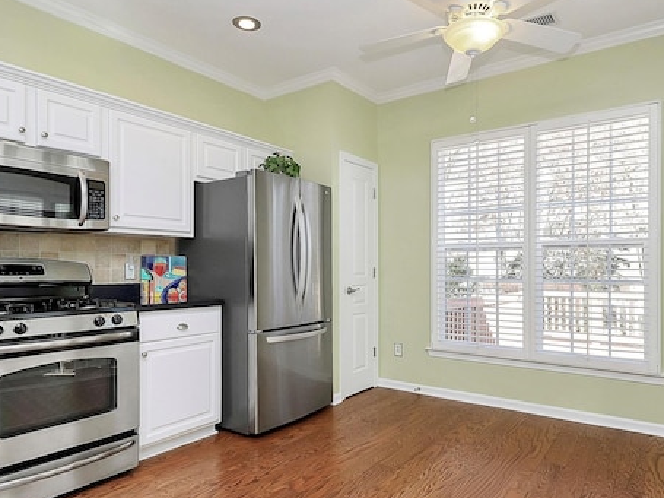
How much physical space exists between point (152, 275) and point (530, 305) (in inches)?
110

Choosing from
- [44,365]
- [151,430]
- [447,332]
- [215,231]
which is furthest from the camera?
[447,332]

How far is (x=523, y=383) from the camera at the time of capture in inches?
139

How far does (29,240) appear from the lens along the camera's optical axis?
2.81 m

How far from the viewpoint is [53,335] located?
2346 mm

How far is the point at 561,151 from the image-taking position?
11.2ft

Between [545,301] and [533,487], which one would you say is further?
[545,301]

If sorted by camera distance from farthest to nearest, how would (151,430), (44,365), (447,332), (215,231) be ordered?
(447,332) > (215,231) > (151,430) > (44,365)

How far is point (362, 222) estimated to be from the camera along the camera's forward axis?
4.23 meters

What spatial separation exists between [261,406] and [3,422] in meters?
1.43

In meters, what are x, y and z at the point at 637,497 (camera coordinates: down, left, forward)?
(1.23, -1.51, 2.18)

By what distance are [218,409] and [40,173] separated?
1801 mm

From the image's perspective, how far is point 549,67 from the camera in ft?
11.6

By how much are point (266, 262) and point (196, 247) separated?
0.59 meters

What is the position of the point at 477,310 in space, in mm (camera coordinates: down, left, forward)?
(508, -1209, 3780)

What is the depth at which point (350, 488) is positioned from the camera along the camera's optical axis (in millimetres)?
2374

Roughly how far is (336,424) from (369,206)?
1.96 m

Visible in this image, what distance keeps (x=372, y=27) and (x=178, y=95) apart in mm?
1559

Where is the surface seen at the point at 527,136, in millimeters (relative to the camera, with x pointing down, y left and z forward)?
(-866, -1514, 3570)

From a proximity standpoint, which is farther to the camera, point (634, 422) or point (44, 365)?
point (634, 422)

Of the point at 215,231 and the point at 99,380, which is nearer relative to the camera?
the point at 99,380

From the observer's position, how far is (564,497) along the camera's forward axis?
2212 millimetres

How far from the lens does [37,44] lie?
9.54 ft
